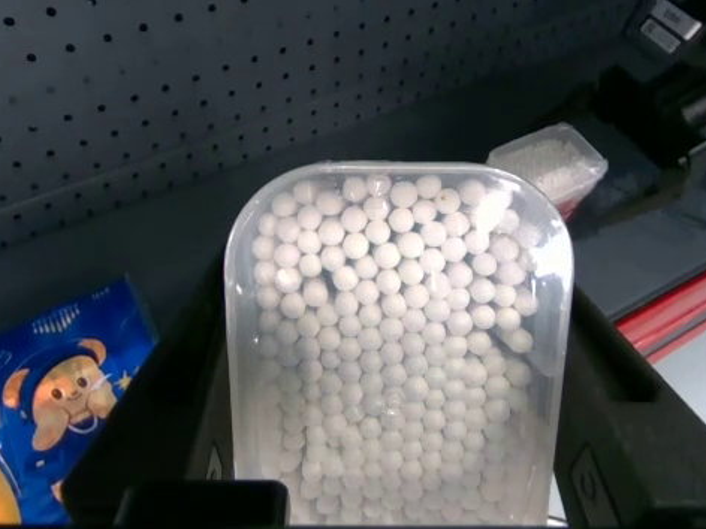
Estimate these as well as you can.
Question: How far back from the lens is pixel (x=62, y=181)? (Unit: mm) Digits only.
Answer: 394

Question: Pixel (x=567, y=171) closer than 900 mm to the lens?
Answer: yes

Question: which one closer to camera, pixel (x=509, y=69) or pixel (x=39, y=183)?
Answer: pixel (x=39, y=183)

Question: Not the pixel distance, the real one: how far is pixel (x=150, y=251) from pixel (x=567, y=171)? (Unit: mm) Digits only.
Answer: 342

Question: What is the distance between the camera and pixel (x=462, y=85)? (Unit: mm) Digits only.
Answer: 535

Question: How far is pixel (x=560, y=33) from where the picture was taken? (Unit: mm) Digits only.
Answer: 545

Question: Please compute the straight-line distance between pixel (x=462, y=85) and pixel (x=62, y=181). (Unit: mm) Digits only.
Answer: 407

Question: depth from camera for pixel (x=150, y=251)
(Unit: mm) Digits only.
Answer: 411

